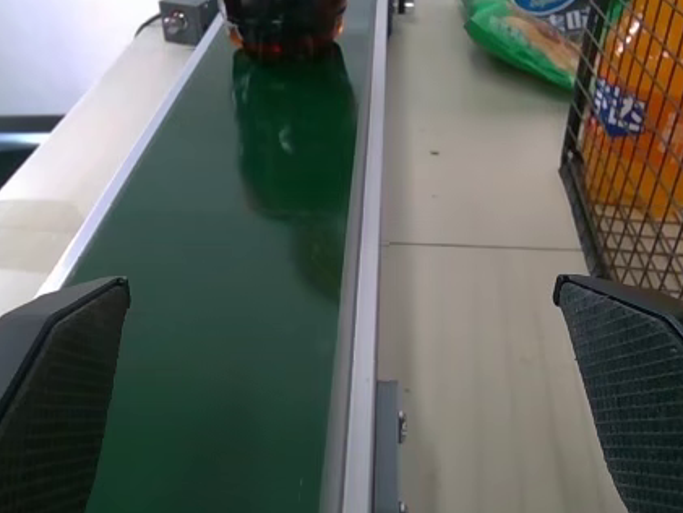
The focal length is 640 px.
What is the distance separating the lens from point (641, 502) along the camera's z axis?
0.09m

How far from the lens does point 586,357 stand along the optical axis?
3.92 inches

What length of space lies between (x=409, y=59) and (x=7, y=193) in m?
0.29

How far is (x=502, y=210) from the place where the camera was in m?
0.33

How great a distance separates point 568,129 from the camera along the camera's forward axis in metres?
0.34

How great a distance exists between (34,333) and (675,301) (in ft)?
0.26

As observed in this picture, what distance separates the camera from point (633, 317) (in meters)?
0.09

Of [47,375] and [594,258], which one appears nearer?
[47,375]

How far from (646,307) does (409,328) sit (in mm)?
182

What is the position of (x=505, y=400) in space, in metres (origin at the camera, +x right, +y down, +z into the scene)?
(0.058, 0.051, 0.237)

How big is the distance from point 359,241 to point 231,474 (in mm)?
85

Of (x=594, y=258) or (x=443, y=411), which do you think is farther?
(x=594, y=258)

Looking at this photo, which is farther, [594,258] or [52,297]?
[594,258]

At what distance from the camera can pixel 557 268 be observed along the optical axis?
0.29 metres

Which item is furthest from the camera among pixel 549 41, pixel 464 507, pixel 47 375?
pixel 549 41

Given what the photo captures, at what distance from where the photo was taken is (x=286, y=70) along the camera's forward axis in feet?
0.98

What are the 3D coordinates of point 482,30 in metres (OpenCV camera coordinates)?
(0.090, -0.145, 0.413)

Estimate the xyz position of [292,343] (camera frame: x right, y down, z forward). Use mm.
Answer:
(-12, 22, 160)

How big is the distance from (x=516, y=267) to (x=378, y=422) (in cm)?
16.9

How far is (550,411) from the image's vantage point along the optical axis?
0.767 feet

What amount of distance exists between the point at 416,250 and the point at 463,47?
0.24 metres

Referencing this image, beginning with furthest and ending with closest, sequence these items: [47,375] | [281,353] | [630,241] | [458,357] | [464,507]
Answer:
1. [630,241]
2. [458,357]
3. [464,507]
4. [281,353]
5. [47,375]

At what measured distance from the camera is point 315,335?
0.532 ft
